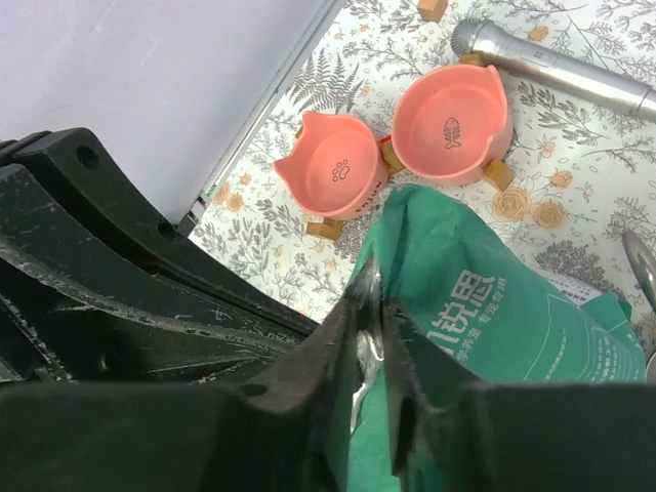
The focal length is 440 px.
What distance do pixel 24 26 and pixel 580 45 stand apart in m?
0.61

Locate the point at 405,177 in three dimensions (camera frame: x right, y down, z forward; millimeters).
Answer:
(95, -83, 535)

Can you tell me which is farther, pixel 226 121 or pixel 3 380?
pixel 226 121

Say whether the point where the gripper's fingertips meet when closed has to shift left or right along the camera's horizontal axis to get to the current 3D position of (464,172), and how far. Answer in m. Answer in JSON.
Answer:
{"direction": "right", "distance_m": 0.125}

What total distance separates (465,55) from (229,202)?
39.8cm

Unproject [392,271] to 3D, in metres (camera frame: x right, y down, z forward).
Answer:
(0.020, 0.008, 0.134)

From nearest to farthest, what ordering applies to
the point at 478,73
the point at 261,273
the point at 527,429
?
the point at 527,429 < the point at 478,73 < the point at 261,273

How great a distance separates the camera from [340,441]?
9.3 centimetres

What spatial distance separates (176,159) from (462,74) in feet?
1.56

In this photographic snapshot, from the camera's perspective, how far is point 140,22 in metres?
0.59

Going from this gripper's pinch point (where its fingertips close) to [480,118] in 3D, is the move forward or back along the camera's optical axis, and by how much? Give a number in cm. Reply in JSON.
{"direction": "forward", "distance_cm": 31.9}

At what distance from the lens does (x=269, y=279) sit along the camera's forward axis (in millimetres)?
625

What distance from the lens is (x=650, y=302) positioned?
347 mm

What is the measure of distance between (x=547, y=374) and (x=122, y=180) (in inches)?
6.56

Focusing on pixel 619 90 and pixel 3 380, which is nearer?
pixel 3 380

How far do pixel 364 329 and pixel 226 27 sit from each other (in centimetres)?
63.7

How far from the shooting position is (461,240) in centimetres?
13.4

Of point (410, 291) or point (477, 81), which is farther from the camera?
point (477, 81)

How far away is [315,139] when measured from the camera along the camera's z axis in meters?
0.57

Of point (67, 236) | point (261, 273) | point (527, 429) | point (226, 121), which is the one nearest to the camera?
point (527, 429)

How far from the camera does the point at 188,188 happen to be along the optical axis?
2.543 feet

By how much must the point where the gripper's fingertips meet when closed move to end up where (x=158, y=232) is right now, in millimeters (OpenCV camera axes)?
(-69, -24, 3)

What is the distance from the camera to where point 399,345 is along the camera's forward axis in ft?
0.32

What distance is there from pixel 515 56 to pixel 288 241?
0.36m

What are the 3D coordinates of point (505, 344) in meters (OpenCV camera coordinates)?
(0.062, 0.034, 0.148)

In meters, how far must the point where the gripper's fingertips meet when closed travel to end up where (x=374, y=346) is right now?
0.01

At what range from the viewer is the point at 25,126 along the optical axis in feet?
1.92
